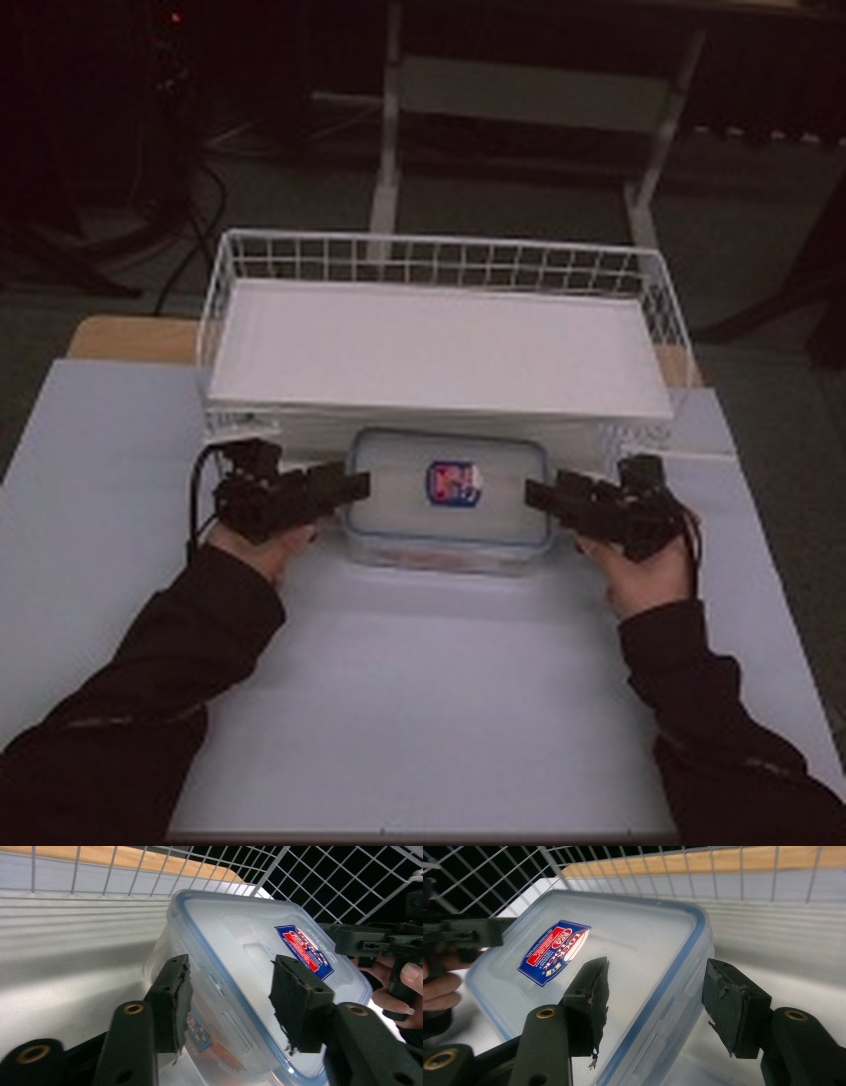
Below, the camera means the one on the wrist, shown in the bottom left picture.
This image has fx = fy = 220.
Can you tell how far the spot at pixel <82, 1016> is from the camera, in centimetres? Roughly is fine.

12cm or so.

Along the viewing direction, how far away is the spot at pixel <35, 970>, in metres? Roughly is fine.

Roughly 0.13m.

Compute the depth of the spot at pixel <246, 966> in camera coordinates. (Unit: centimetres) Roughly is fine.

About 12cm from the camera.

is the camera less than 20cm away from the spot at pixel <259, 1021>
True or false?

True.

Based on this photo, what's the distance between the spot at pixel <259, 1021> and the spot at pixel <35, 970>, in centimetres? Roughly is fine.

Looks like 13cm.

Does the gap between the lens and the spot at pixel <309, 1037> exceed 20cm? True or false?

False.

